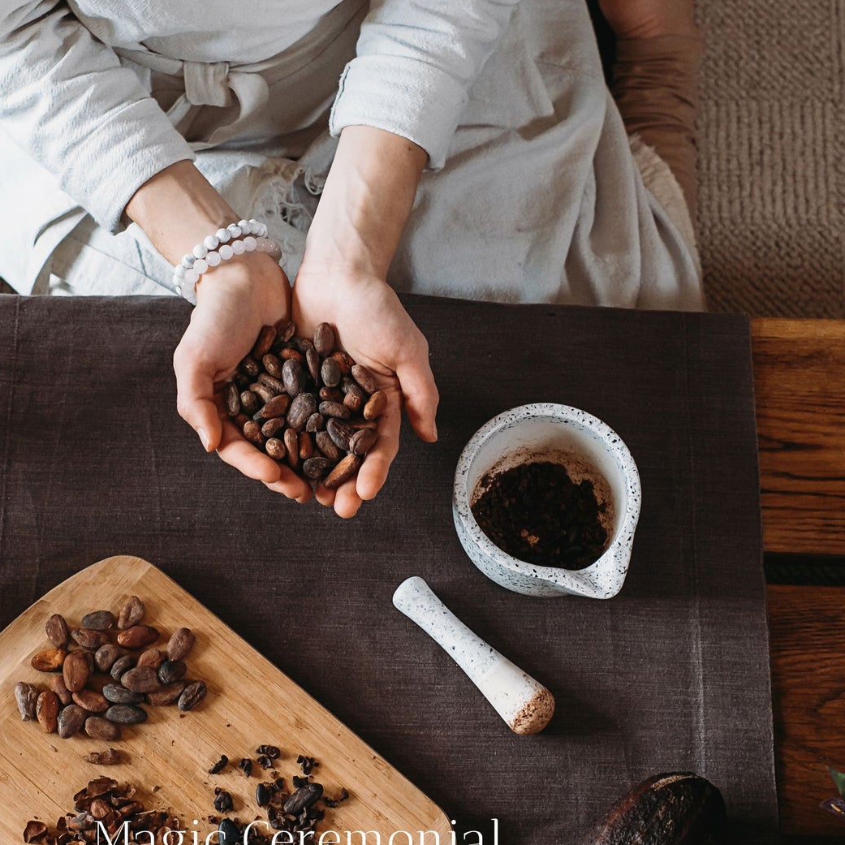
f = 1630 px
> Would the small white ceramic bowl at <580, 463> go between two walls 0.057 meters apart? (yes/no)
no
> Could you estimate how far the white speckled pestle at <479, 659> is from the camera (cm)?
112.9 centimeters
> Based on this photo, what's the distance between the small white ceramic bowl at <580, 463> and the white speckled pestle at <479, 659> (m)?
0.162 meters
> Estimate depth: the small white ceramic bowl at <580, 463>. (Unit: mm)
1172 millimeters
